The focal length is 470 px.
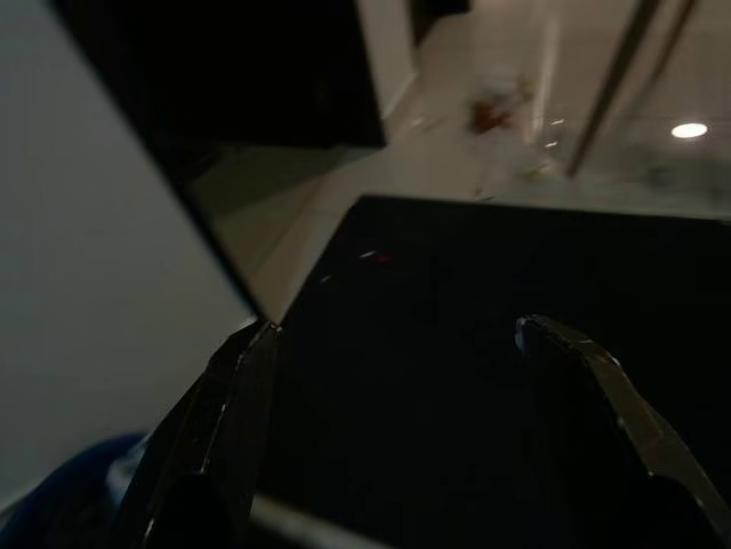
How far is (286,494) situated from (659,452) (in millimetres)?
927

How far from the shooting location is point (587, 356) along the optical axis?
85 millimetres

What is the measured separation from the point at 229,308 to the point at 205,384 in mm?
947

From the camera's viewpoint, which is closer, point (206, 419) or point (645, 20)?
point (206, 419)

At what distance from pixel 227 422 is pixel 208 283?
90.6 centimetres

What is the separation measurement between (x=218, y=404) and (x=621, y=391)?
0.214ft

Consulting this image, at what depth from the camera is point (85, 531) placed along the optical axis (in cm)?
64.1

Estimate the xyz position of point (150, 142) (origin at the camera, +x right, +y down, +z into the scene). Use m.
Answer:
(-0.360, -0.213, 0.770)

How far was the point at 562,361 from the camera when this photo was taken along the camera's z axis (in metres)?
0.089

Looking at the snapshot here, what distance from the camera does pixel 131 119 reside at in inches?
28.78

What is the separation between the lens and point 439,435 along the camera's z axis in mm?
890

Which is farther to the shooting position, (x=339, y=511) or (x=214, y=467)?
(x=339, y=511)

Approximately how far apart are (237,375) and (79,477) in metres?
0.781

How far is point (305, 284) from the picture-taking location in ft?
3.921

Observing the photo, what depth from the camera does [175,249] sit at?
0.851 m

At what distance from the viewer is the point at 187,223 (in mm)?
862

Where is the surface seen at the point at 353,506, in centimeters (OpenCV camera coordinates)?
(-3.0, 42.6, 85.4)

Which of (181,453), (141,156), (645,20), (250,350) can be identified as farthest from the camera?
(645,20)

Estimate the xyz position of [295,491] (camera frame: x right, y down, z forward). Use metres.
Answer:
(-0.140, 0.412, 0.882)

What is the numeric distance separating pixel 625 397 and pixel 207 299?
93.4cm

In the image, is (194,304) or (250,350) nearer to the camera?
(250,350)

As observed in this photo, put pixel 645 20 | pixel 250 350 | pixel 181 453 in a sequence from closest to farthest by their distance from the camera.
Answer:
pixel 181 453
pixel 250 350
pixel 645 20

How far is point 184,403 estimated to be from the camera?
0.077 m
